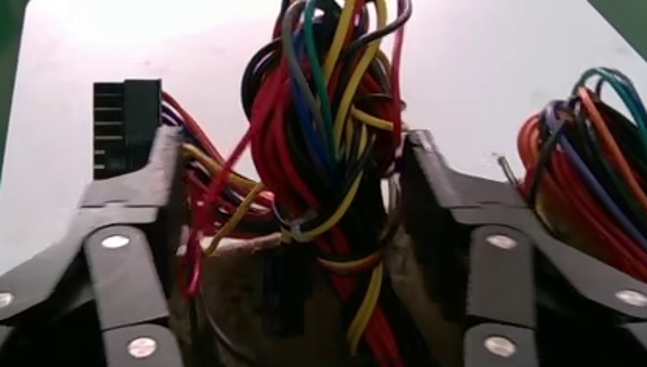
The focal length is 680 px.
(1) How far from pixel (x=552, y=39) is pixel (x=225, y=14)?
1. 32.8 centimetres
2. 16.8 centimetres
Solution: 1.
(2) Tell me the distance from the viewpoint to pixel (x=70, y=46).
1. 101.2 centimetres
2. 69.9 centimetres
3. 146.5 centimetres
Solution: 2.
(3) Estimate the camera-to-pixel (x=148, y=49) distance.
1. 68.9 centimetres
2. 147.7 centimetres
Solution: 1.
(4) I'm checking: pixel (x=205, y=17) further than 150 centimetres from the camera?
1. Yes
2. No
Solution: 2.
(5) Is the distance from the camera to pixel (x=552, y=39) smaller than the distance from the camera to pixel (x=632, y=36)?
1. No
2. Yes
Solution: 2.
